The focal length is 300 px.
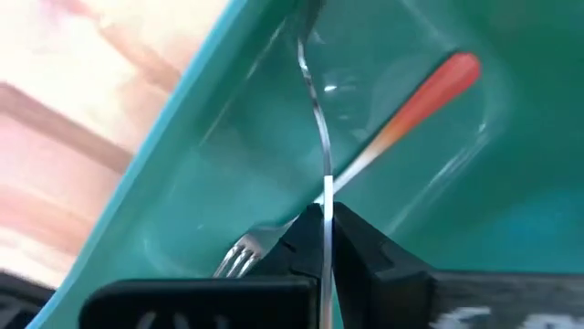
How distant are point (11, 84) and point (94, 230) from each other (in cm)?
7.2

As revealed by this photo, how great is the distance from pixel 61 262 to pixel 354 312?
158mm

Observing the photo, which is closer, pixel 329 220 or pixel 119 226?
pixel 329 220

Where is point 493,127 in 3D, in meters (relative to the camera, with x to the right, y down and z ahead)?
(0.096, -0.018, 0.144)

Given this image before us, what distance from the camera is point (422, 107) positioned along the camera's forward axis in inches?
5.36

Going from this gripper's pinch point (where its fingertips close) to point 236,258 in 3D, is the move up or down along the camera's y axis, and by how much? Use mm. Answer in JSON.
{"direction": "down", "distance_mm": 31}

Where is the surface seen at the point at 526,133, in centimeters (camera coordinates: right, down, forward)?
(11.0, -1.5, 14.1)

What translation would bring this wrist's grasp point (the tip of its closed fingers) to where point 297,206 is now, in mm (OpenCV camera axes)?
(-11, 3, 42)

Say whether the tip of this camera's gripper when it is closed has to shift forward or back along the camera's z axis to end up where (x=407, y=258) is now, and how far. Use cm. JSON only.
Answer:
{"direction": "back", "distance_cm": 4.4}

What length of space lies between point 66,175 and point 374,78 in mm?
143

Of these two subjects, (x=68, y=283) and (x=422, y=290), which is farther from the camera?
(x=68, y=283)

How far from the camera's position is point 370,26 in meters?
0.12

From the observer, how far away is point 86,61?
0.371 ft

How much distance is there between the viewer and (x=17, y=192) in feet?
0.43

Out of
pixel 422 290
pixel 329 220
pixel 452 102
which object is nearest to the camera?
pixel 422 290

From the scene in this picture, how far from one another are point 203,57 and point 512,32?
12.9cm

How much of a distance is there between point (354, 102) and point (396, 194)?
56 millimetres

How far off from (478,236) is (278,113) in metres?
0.10

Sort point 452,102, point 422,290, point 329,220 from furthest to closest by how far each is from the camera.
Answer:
point 452,102, point 329,220, point 422,290

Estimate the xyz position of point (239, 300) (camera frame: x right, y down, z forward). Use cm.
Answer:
(-0.7, 1.6, 3.5)

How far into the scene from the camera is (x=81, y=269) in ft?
0.50

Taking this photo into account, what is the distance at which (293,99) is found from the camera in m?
0.13

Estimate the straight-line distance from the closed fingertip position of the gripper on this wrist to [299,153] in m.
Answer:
0.04

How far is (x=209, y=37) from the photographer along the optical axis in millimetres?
114

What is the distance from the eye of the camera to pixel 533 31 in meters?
0.12

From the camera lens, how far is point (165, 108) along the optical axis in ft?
0.40
